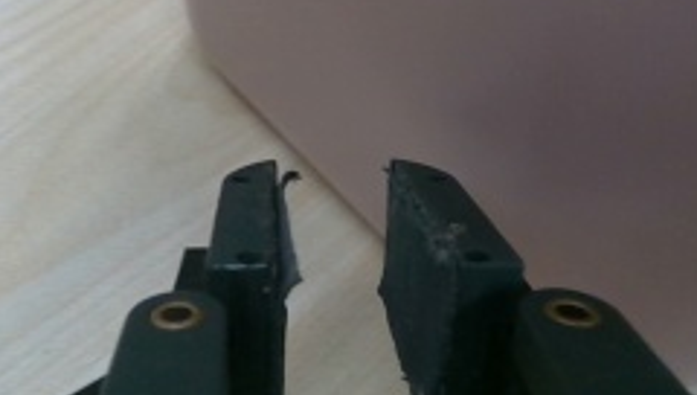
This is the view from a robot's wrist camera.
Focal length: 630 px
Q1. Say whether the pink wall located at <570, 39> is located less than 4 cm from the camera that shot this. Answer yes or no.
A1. No

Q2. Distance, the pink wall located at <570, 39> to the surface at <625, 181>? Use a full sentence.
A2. As the crow flies, the pink wall located at <570, 39> to the surface at <625, 181> is 2.3 cm.

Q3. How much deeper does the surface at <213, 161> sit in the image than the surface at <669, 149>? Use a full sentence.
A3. Relative to the camera, the surface at <213, 161> is deeper than the surface at <669, 149> by 7.6 cm.

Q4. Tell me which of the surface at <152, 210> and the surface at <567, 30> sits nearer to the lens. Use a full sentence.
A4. Between the surface at <152, 210> and the surface at <567, 30>, the one more in the foreground is the surface at <567, 30>.

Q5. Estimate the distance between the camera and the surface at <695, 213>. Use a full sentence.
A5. The estimated depth of the surface at <695, 213> from the camera is 8.9 cm.

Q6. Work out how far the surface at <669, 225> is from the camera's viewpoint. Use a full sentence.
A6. The surface at <669, 225> is at a depth of 9.4 cm.

